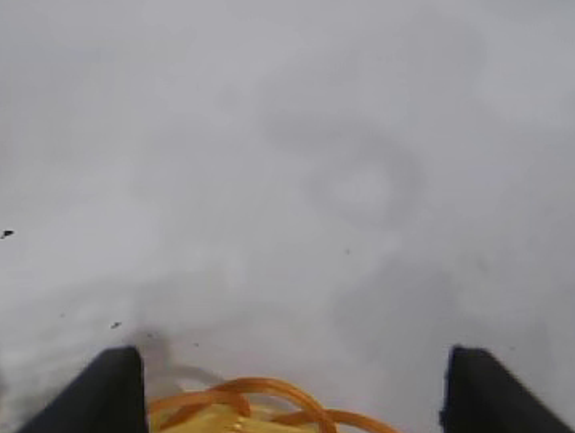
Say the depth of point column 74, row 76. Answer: Roughly 24.7 cm.
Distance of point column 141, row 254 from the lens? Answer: It's roughly 24.5 cm from the lens.
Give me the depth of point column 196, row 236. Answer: It's about 25.3 cm away.
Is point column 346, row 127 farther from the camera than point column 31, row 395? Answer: yep
